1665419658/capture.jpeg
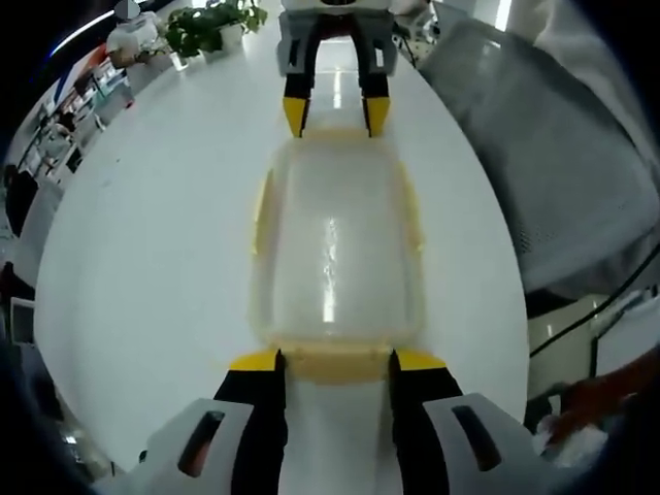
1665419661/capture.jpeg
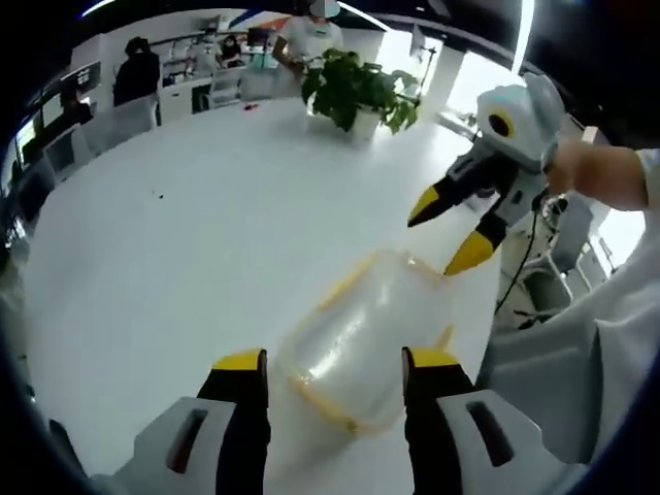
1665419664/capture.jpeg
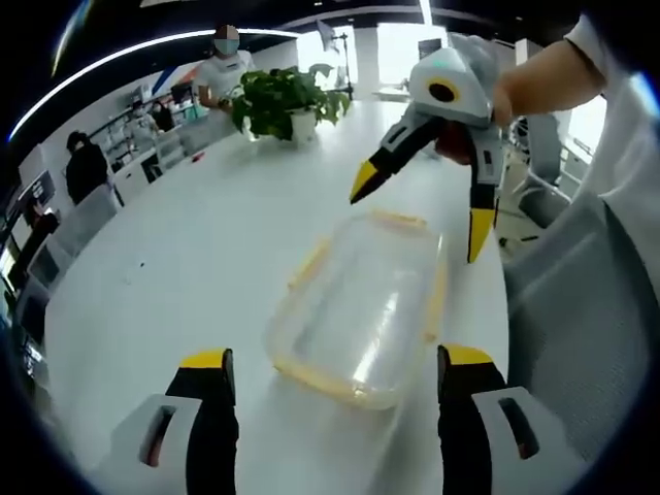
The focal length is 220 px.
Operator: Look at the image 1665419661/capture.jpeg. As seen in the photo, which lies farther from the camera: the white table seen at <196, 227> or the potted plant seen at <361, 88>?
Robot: The farther one is the potted plant.
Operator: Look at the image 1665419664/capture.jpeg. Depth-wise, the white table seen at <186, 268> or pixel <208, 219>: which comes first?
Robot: the white table seen at <186, 268>
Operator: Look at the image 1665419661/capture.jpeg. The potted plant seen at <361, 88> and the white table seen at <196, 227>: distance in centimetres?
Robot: That's roughly 52.9 cm.
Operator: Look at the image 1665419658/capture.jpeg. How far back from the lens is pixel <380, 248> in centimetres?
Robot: Roughly 15.3 cm from the viewpoint.
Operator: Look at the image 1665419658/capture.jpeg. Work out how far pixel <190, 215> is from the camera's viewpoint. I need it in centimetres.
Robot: That's 17.1 cm.
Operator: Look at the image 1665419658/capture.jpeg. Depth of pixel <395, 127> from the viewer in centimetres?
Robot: Somewhere near 21.1 cm.
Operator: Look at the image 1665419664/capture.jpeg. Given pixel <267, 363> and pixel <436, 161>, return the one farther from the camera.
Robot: Pixel <436, 161> lies farther out.
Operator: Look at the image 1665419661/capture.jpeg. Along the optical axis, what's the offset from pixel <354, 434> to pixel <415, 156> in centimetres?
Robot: Pixel <415, 156> sits 51.6 cm further back.
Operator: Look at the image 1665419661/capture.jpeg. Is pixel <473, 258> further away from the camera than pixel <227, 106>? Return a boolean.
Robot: False
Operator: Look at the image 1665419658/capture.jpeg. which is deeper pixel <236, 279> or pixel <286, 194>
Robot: Pixel <286, 194> is the farther one.
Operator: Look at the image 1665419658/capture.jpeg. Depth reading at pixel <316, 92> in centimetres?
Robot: Close to 25.0 cm.
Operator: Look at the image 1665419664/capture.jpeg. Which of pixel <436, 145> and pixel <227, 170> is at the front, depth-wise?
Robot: That would be pixel <436, 145>.
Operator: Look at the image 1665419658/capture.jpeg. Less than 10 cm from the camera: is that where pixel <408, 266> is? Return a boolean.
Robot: False
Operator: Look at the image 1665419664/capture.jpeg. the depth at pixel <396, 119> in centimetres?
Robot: It's about 91.1 cm away.
